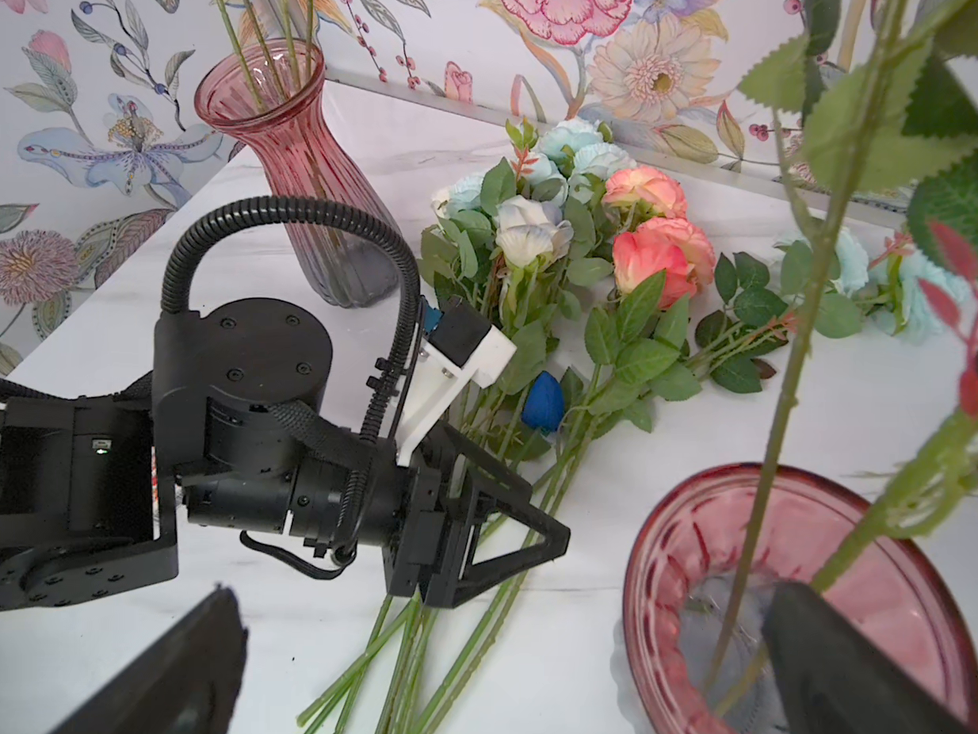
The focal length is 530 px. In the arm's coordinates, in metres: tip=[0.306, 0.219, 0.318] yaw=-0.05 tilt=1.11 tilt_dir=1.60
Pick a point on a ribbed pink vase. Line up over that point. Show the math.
Ribbed pink vase: pixel (310, 168)
Spot straight below the gripper: (583, 714)
Offset right in the image ~ -0.186 m
Offset up in the image ~ 0.338 m
Image right, in the arm's axes = (cos(yaw), sin(yaw)) = (cos(-0.05), sin(-0.05)) = (0.999, -0.050)
Image up, in the arm's axes = (-sin(yaw), cos(yaw)) = (0.050, 0.999)
Move = offset right * image right + offset up * image up = -0.186 * (0.999, -0.050) + 0.338 * (0.050, 0.999) = (-0.169, 0.347) m
Target = tip + move = (0.306, 0.219) + (-0.169, 0.347) = (0.137, 0.566) m
Length of the move = sqrt((-0.169)**2 + 0.347**2) = 0.386 m
Lined up to begin with (within 0.02 m)? 0.386 >= 0.02, so no
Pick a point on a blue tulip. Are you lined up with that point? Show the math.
Blue tulip: pixel (543, 412)
Spot straight below the gripper: (583, 714)
Offset right in the image ~ -0.014 m
Offset up in the image ~ 0.180 m
Image right, in the arm's axes = (cos(yaw), sin(yaw)) = (cos(-0.05), sin(-0.05)) = (0.999, -0.050)
Image up, in the arm's axes = (-sin(yaw), cos(yaw)) = (0.050, 0.999)
Move = offset right * image right + offset up * image up = -0.014 * (0.999, -0.050) + 0.180 * (0.050, 0.999) = (-0.005, 0.181) m
Target = tip + move = (0.306, 0.219) + (-0.005, 0.181) = (0.301, 0.400) m
Length of the move = sqrt((-0.005)**2 + 0.181**2) = 0.181 m
Lined up (within 0.02 m)? 0.181 >= 0.02, so no
